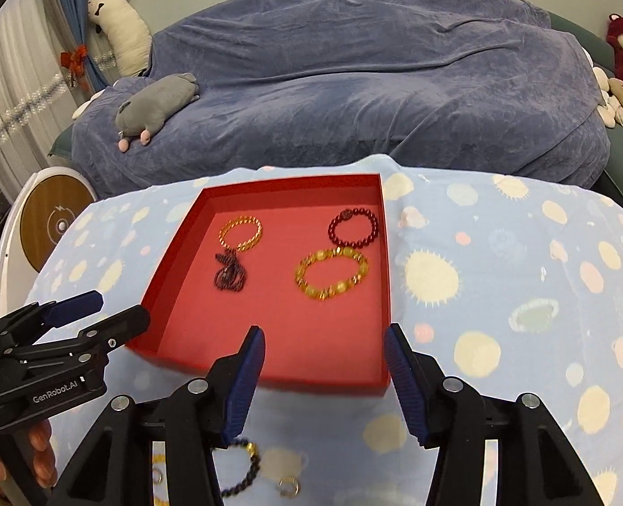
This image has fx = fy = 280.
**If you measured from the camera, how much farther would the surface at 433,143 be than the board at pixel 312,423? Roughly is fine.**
Not in the image.

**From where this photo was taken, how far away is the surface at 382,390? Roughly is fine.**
Approximately 0.18 m.

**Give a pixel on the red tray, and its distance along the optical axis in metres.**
175,254, 0.30 m

